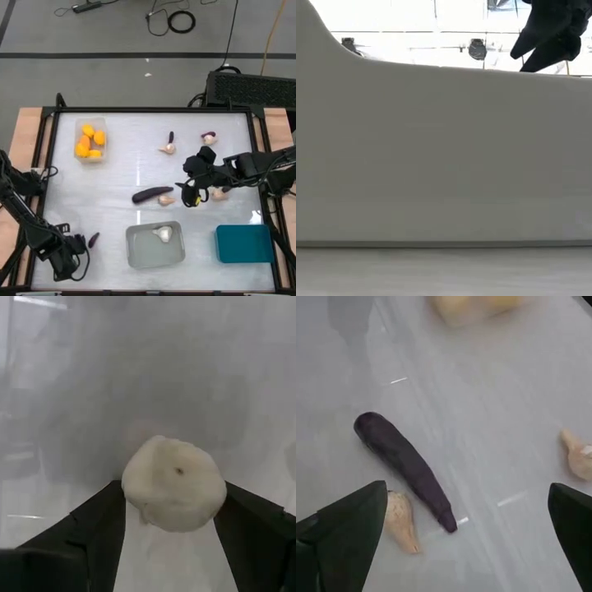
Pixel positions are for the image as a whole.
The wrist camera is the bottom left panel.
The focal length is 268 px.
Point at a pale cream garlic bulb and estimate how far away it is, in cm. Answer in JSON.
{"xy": [172, 481], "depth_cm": 8.6}
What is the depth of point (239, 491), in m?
0.089
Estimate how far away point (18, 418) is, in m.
0.089
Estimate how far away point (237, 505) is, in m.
0.080
